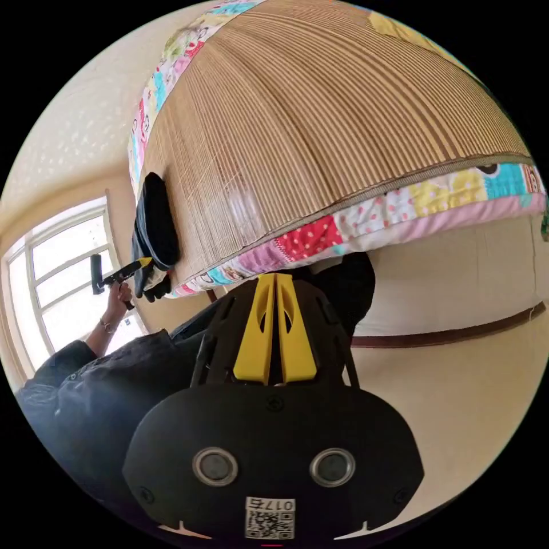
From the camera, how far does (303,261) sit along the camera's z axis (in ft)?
1.05

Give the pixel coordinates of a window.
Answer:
(63, 274)

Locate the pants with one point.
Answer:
[156,221]
